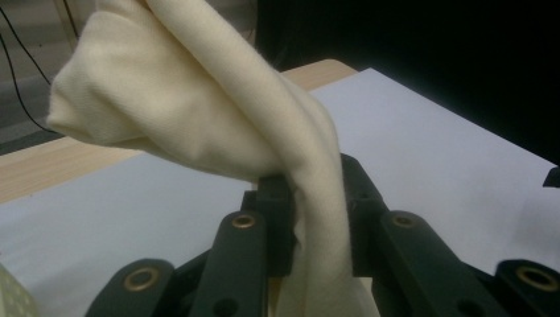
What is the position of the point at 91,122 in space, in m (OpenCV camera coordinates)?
(-0.056, -0.011, 0.085)

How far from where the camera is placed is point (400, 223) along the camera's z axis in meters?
0.072

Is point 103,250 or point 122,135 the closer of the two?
point 122,135

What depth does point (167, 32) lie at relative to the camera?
0.275 ft

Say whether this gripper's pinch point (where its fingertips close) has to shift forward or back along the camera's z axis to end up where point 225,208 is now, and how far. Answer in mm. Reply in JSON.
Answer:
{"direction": "forward", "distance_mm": 191}

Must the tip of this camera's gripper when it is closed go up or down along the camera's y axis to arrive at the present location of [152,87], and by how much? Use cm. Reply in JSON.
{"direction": "up", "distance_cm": 2.8}

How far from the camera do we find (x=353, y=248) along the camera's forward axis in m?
0.080

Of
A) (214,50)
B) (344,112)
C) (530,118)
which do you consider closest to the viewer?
(214,50)

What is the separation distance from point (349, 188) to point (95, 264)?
25.4 cm

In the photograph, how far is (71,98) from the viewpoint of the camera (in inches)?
3.24

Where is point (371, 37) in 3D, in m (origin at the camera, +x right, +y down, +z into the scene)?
(0.312, -0.413, 0.973)

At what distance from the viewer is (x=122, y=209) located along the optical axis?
0.286m

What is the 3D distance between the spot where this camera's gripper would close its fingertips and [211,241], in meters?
0.193

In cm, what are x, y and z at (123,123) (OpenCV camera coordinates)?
(-4.7, -1.1, 8.6)

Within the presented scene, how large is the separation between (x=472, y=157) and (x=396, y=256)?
1.504ft

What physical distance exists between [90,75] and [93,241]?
0.238 m

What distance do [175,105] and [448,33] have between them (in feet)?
2.816

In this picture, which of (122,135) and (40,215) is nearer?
(122,135)

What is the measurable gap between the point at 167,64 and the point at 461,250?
0.349 m

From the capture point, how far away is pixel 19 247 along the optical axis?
0.807 feet

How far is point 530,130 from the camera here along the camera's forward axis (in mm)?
621

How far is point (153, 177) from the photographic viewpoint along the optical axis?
32.0cm

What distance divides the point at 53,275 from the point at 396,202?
1.148 ft

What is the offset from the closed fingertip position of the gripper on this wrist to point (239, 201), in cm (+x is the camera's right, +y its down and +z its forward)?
(-5.4, 3.9, 20.0)

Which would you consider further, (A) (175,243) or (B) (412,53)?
(B) (412,53)

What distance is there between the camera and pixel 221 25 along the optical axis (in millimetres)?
79

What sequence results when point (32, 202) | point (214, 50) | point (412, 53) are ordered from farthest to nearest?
point (412, 53)
point (32, 202)
point (214, 50)
